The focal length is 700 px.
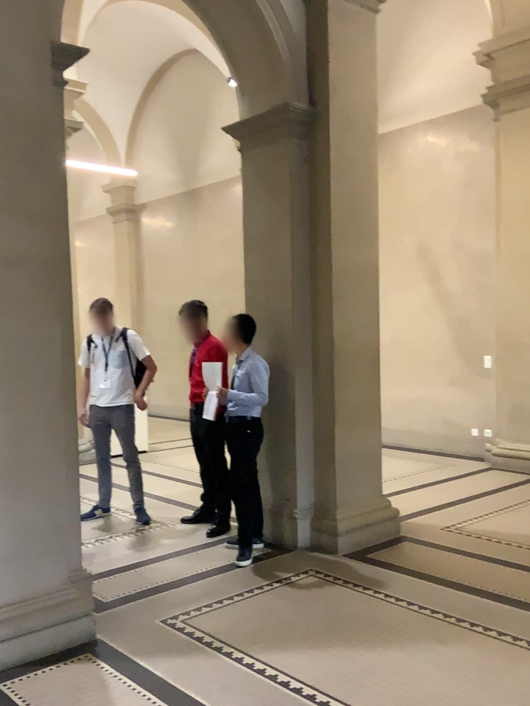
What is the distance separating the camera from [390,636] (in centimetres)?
357

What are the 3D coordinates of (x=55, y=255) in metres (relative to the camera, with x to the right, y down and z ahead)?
(-1.09, -0.51, 3.65)

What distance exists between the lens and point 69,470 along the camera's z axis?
12.1ft

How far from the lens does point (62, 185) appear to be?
12.1 feet

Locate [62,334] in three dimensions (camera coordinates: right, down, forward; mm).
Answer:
(-1067, -96, 3680)

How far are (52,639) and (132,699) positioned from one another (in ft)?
2.27

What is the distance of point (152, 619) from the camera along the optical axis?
379 cm

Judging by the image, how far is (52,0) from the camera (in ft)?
11.7

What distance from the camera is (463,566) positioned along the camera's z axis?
449 cm

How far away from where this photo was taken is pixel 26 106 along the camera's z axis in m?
3.50

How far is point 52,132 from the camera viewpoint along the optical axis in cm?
360

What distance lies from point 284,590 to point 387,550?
1004mm

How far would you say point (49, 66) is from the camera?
360 centimetres

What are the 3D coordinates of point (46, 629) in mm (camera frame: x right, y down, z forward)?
(-1098, 1388, 3475)

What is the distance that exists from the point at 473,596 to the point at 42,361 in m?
2.76
